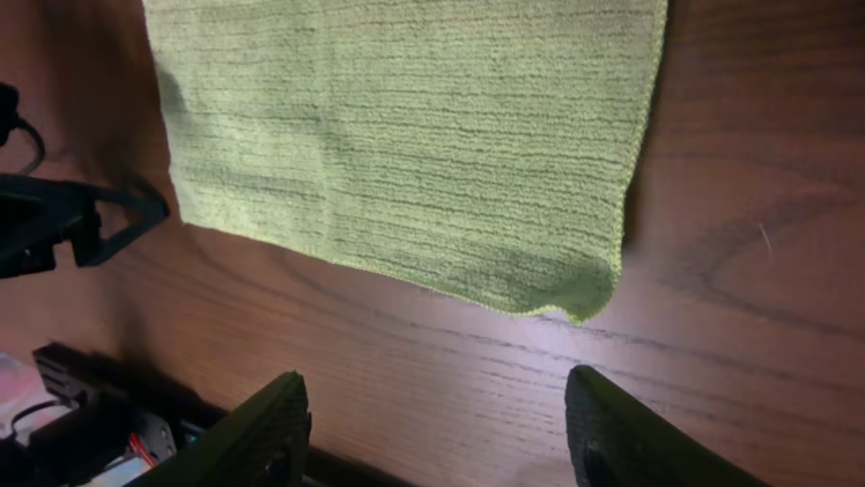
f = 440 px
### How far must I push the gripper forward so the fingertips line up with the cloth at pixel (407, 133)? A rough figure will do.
about 14 centimeters

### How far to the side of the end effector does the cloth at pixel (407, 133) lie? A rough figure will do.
left: 1 centimeter

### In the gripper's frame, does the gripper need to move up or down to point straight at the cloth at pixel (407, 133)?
up

